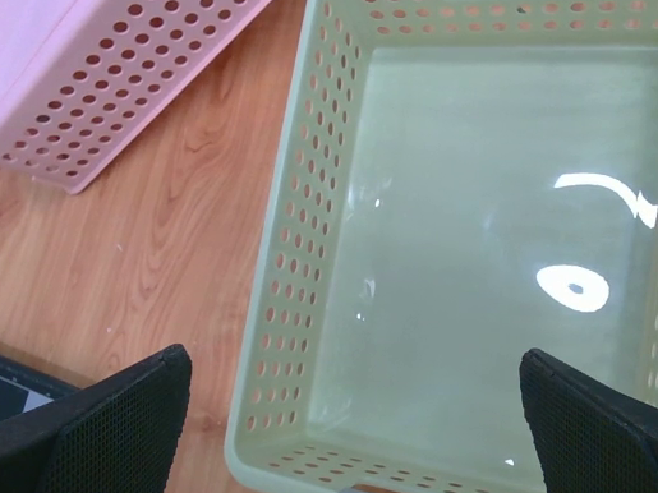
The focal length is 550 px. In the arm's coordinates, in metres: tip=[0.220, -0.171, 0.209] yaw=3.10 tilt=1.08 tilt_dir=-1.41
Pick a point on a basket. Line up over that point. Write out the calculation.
Basket: pixel (495, 206)
Spot straight below the gripper: (469, 373)
Offset right in the image: about 0.018 m
Offset up in the image: about 0.101 m
Image right, in the arm's axes = (cos(yaw), sin(yaw)) = (cos(3.10), sin(3.10)) = (-0.999, 0.042)
Image up, in the arm's axes = (-sin(yaw), cos(yaw)) = (-0.042, -0.999)
Move = offset right * image right + offset up * image up = 0.018 * (-0.999, 0.042) + 0.101 * (-0.042, -0.999) = (-0.022, -0.100) m
Goal = tip + move = (0.220, -0.171) + (-0.022, -0.100) = (0.198, -0.271) m
Distance to move = sqrt((-0.022)^2 + (-0.100)^2) = 0.102 m
Lined up already (within 0.02 m)? 0.102 >= 0.02, so no
